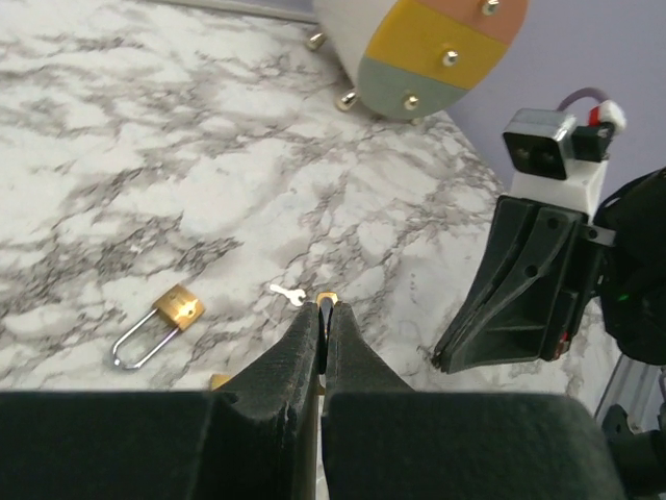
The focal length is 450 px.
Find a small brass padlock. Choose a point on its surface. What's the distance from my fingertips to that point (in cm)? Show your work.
Where the fingertips would meet: at (327, 312), depth ≈ 14.9 cm
Small brass padlock: at (178, 306), depth ≈ 32.9 cm
Forward = object depth − fingertip depth = 32.9 − 14.9 = 18.0 cm
Right of the fingertips ≈ -11.8 cm
Down from the fingertips ≈ 1.9 cm
Distance = √(forward² + right² + down²) = √(18.0² + (-11.8)² + 1.9²) = 21.6 cm
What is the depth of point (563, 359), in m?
0.61
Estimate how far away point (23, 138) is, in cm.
34.6
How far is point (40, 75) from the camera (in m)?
0.38
